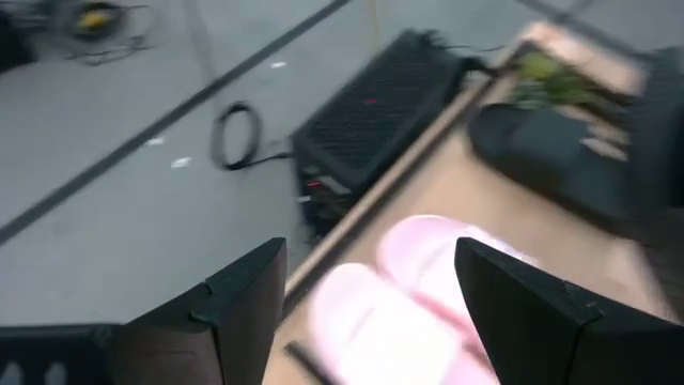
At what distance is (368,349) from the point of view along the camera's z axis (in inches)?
10.74

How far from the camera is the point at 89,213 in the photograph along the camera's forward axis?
139.7 cm

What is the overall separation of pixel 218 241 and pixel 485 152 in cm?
120.6

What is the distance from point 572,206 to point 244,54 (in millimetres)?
1846

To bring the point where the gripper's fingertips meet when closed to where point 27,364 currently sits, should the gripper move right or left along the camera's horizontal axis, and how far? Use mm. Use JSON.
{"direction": "left", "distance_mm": 43}

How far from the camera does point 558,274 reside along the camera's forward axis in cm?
35.9

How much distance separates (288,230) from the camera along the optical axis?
1414mm

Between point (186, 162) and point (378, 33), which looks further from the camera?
point (378, 33)

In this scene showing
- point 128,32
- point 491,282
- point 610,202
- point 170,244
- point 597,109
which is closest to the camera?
point 491,282

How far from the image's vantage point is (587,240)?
378 mm

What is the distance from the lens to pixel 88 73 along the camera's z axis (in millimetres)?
1720

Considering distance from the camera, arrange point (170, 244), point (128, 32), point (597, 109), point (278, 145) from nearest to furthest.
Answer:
point (597, 109) < point (170, 244) < point (278, 145) < point (128, 32)

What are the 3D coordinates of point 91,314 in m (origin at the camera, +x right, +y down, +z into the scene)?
(-0.909, 0.428, 1.228)

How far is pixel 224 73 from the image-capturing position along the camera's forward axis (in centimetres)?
178.2

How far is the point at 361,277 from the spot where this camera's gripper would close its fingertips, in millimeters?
209

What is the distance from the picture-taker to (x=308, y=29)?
197.5 cm

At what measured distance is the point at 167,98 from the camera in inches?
66.22

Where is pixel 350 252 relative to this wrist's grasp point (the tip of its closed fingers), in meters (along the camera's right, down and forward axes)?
(-0.002, 0.063, 0.390)

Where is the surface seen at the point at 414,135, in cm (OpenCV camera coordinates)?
(20.2, -17.5, 100.6)

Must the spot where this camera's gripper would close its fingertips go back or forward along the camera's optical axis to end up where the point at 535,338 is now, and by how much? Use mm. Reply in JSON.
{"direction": "back", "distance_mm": 39}

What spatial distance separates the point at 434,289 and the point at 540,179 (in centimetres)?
18.6

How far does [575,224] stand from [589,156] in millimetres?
78

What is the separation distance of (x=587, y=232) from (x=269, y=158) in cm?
134.5

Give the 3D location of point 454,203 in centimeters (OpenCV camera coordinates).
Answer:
(12.4, 0.9, 39.0)

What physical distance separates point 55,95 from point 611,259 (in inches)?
86.02

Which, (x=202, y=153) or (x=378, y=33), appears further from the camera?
(x=378, y=33)
